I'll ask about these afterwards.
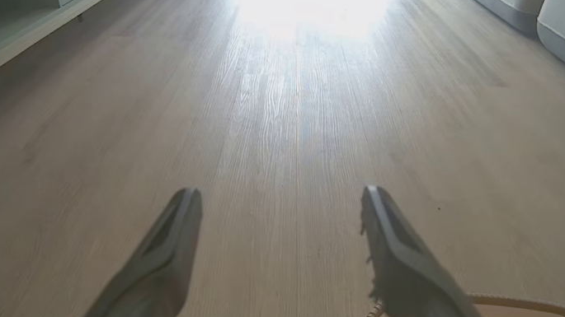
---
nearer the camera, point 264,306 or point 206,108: point 264,306
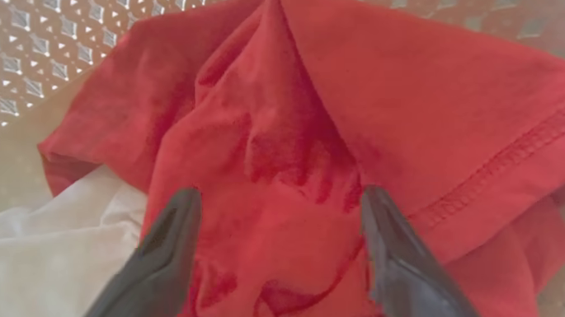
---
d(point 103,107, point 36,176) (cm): 5.4
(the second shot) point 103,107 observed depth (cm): 15.4
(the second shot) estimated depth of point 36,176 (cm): 17.8
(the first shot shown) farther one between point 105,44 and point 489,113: point 105,44
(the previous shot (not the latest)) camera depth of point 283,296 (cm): 66.1
